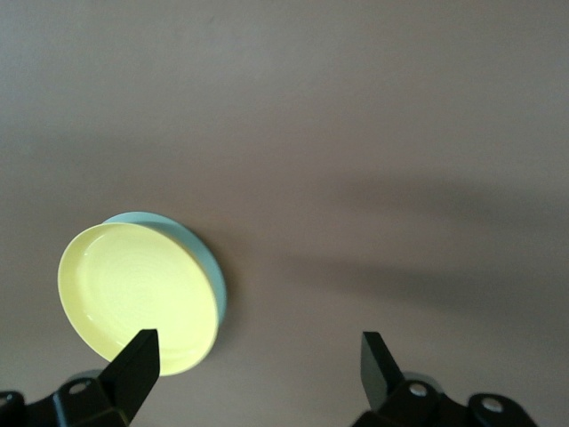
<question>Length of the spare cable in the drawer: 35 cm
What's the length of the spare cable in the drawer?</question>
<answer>35 cm</answer>
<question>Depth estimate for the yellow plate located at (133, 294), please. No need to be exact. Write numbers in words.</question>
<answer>thirty-seven centimetres</answer>
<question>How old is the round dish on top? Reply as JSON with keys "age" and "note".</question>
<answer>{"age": null, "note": "can't tell the age from a photo"}</answer>
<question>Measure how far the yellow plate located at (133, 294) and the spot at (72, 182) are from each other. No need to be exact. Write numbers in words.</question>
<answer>fourteen centimetres</answer>
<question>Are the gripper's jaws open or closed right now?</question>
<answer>The jaws are open, with a wide gap between them.</answer>
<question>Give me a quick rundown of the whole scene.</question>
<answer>A pale yellow round dish sits on top of a light blue one, on a plain greyish surface. Two black gripper fingers reach in from the bottom edge, the left one overlapping the yellow dish. Soft shadows fall across the right side, and the rest of the surface is empty.</answer>
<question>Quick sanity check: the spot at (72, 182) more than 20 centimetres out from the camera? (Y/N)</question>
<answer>Y</answer>
